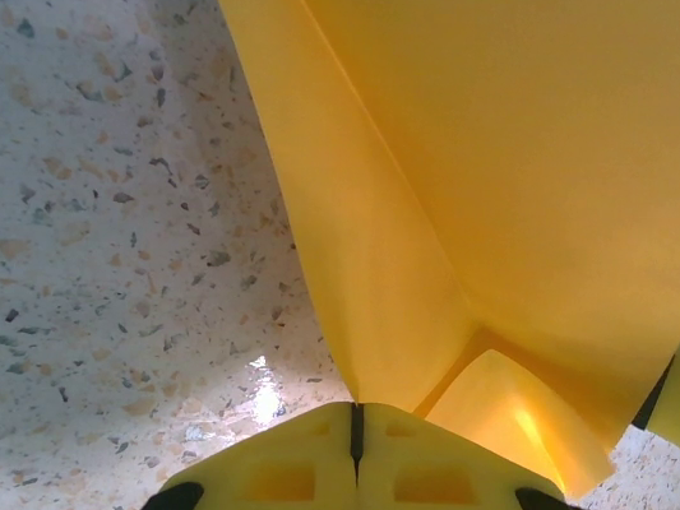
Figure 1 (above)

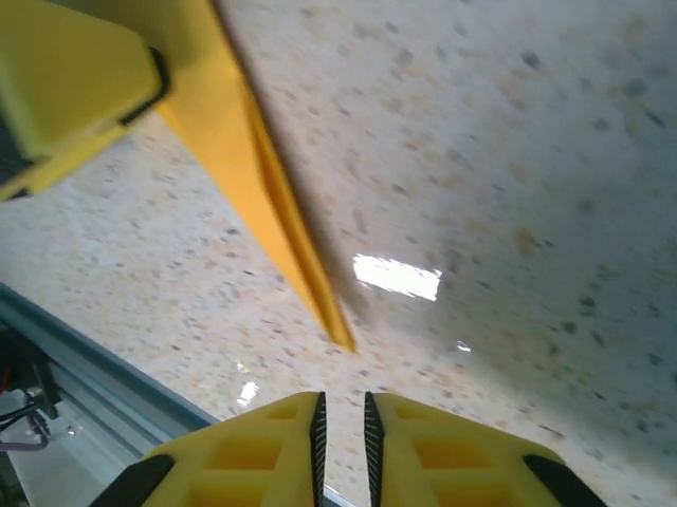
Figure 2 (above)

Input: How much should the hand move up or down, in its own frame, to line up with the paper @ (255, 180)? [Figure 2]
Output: Shift 3.9 cm up to line up.
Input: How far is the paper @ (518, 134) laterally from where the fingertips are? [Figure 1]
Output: Approximately 3.0 cm right.
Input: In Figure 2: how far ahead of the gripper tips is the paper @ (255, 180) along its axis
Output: That'd be 5.1 cm.
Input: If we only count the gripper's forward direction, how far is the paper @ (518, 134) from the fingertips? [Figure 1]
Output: Roughly 2.9 cm.
